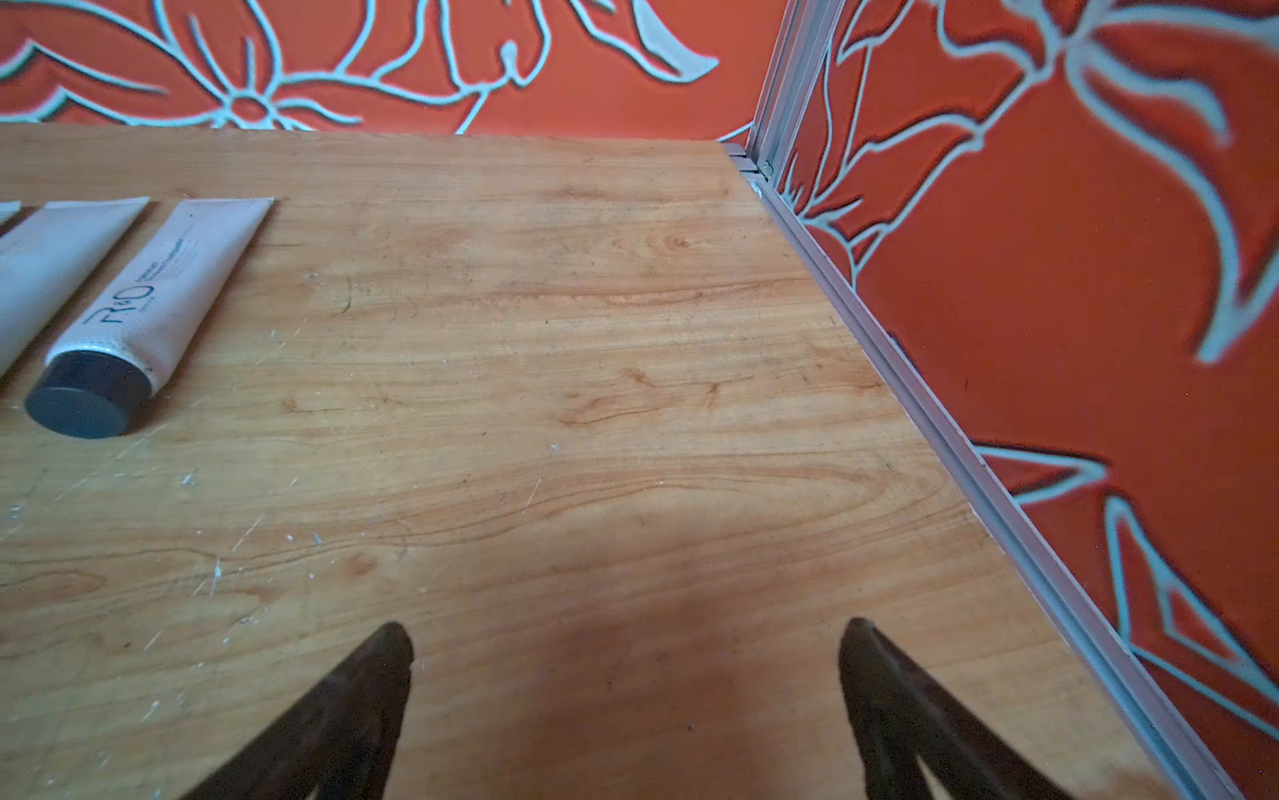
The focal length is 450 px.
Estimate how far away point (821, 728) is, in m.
0.149
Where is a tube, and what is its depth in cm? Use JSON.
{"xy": [113, 359], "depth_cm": 18.0}
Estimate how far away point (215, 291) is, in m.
0.232
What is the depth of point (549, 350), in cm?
24.1
